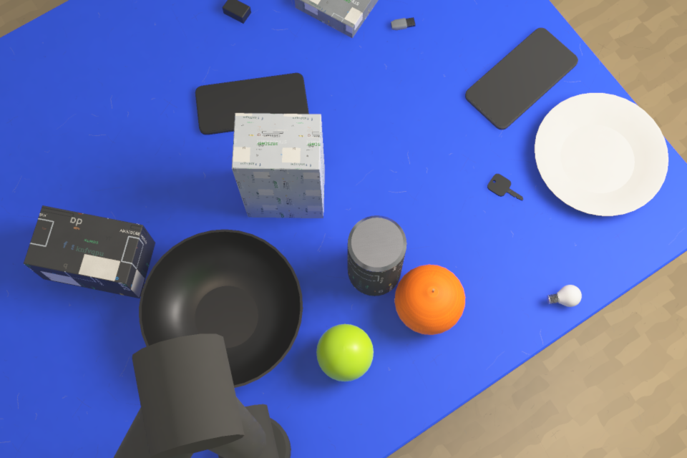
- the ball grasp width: 6 centimeters
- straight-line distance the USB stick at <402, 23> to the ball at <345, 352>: 47 centimeters
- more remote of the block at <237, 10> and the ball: the block
